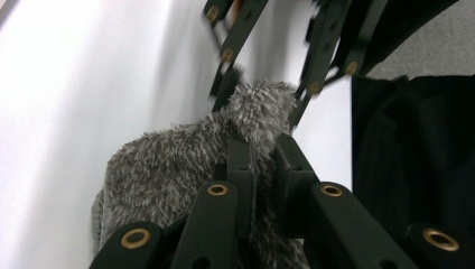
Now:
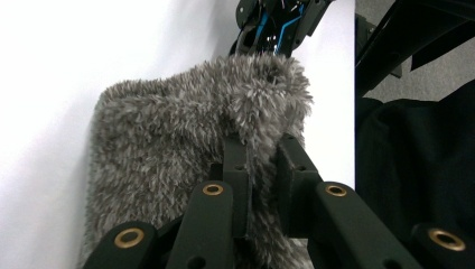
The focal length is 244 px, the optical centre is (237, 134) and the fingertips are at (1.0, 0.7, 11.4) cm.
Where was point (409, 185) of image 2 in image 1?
[418, 193]
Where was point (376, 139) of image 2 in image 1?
[383, 141]
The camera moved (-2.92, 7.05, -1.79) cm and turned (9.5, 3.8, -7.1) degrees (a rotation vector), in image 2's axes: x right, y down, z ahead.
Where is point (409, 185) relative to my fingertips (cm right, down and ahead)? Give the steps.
Match in image 1: (418, 193)
Lens distortion: small
Corrected for the turn = (418, 193) rotated by (-9.5, -3.8, 7.1) degrees = (393, 256)
Disparity in y = 256 − 185 = 71 px
Pixels from centre = 256 − 134 = 122 px
Depth = (focal length × move down − pixels from centre × move ahead) ÷ disparity = (244 × 7.05 − 122 × (-1.79)) ÷ 71 = (1720.2 − (-218.38)) ÷ 71 = 1938.58 ÷ 71 = 27.3 cm
Right of the camera ≈ 19.4 cm
Down from the camera ≈ 5.8 cm
From the fingertips = (right, down, depth) − fingertips = (19.4, 5.8, 27.3) − (1.0, 0.7, 11.4) = (18.4, 5.1, 15.9) cm
Between the fingers? no
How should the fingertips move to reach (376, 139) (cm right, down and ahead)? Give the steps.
Match in image 1: (383, 141)
Lens distortion: small
Corrected for the turn = (383, 141) rotated by (-9.5, -3.8, 7.1) degrees = (361, 198)
Disparity in y = 198 − 139 = 59 px
Pixels from centre = 198 − 134 = 64 px
Depth = (focal length × move down − pixels from centre × move ahead) ÷ disparity = (244 × 7.05 − 64 × (-1.79)) ÷ 59 = (1720.2 − (-114.56)) ÷ 59 = 1834.76 ÷ 59 = 31.1 cm
Right of the camera ≈ 17.9 cm
Down from the camera ≈ 0.6 cm
From the fingertips = (right, down, depth) − fingertips = (17.9, 0.6, 31.1) − (1.0, 0.7, 11.4) = (16.9, -0.1, 19.7) cm
Between the fingers? no
